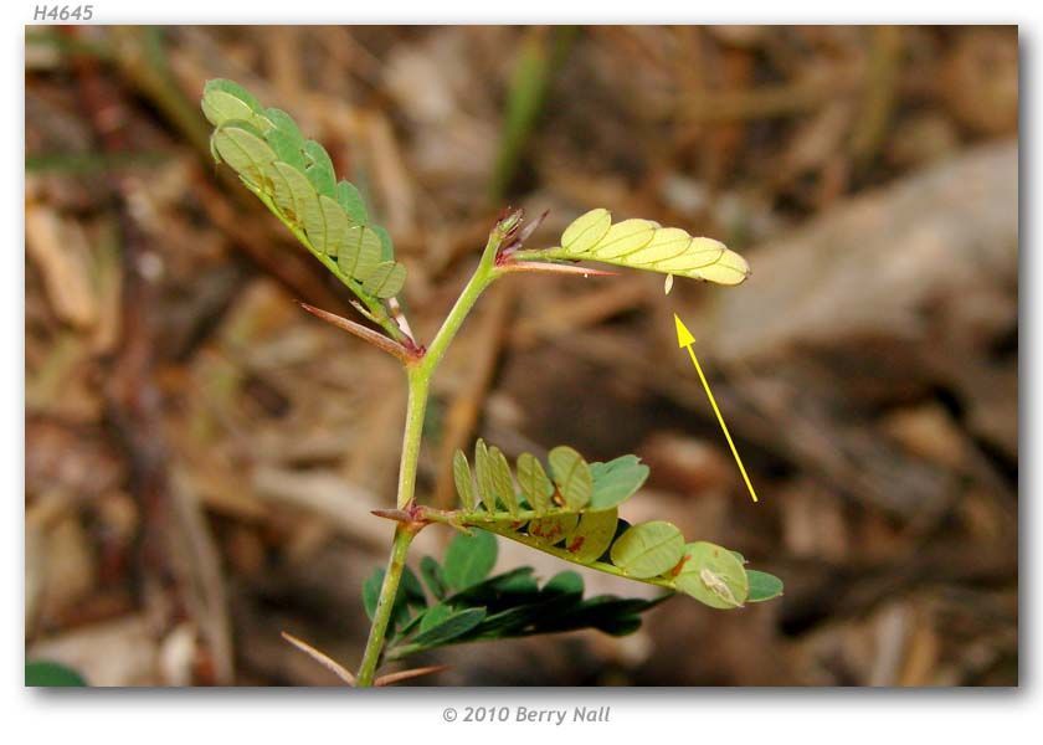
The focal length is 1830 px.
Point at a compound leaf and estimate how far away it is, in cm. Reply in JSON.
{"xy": [303, 189], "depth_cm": 11.5}
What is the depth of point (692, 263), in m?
0.114
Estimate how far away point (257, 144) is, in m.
0.113
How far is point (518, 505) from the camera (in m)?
0.118
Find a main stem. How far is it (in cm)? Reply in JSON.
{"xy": [411, 455], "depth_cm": 11.6}
